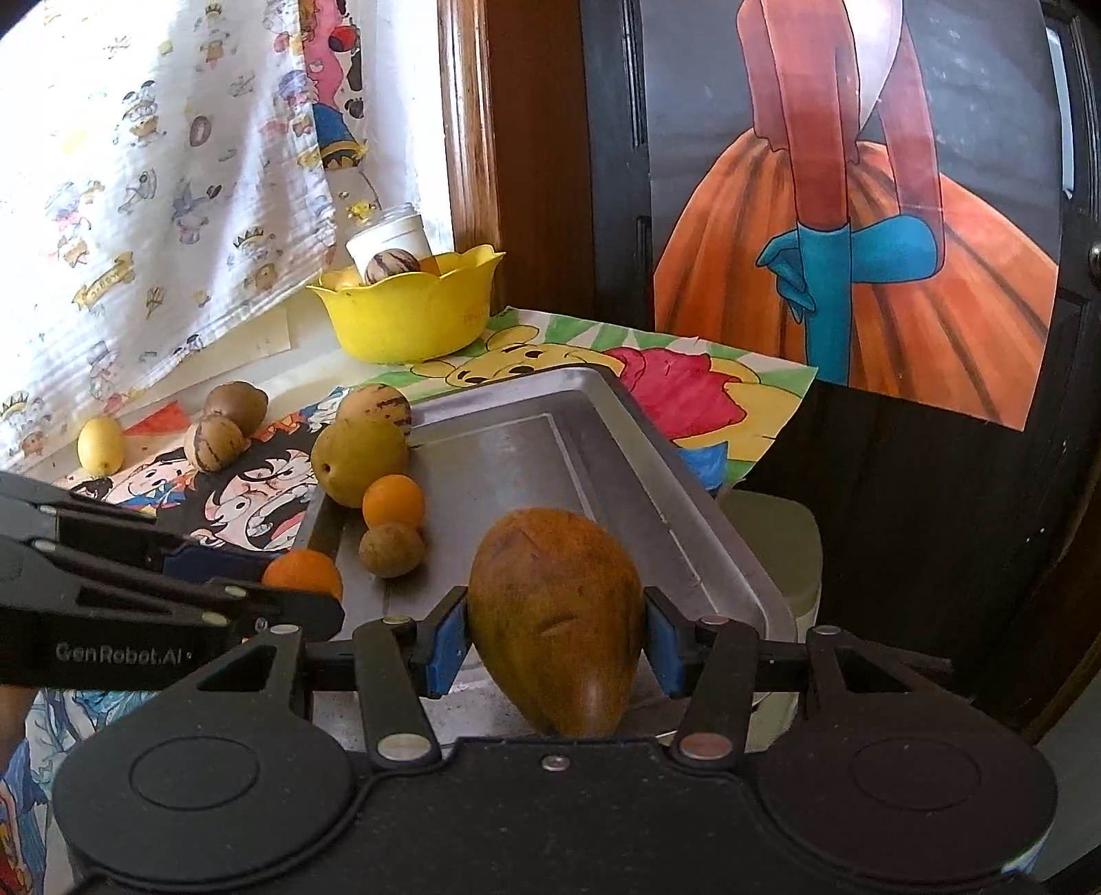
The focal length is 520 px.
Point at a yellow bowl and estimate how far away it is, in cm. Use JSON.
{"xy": [407, 318], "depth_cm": 45.6}
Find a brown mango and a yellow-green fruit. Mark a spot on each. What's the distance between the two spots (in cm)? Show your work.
Brown mango: pixel (556, 610), depth: about 11.5 cm
Yellow-green fruit: pixel (357, 451), depth: about 25.9 cm
Difference in the image plane: about 11.4 cm
Depth difference = 25.9 - 11.5 = 14.4 cm
Total distance = sqrt(difference in the image plane^2 + depth difference^2) = sqrt(11.4^2 + 14.4^2) = 18.4 cm
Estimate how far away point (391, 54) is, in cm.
49.1
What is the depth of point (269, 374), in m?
0.528
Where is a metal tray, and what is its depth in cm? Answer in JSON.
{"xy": [563, 436], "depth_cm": 32.5}
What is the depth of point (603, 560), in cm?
12.4
